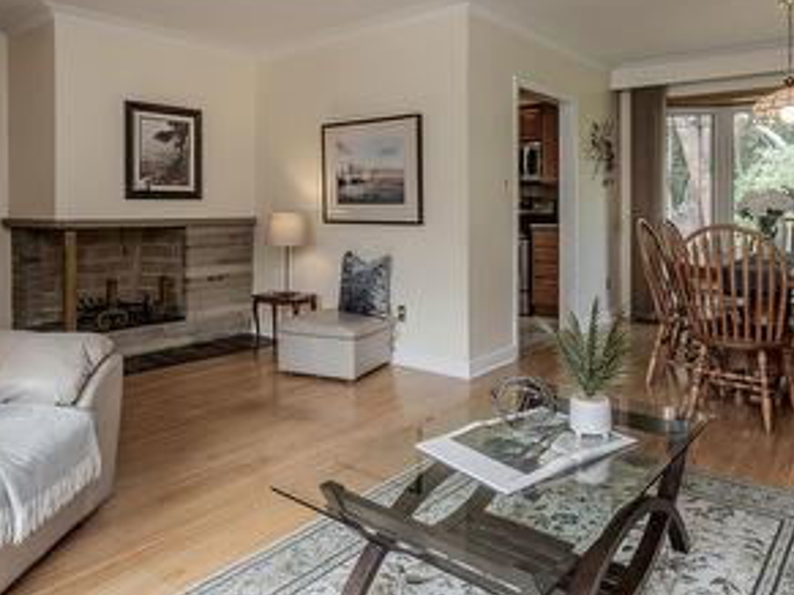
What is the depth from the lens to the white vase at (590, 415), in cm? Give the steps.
Edge pixels: (568, 415), (612, 415)
Actual size parallel to the image plane ≈ 12.6 cm
Size in pixels = 612 - 568 = 44 px
Focal length ≈ 640 px
Distance = focal length × actual size / size in pixels = 640 × 12.6 / 44 = 183.3 cm
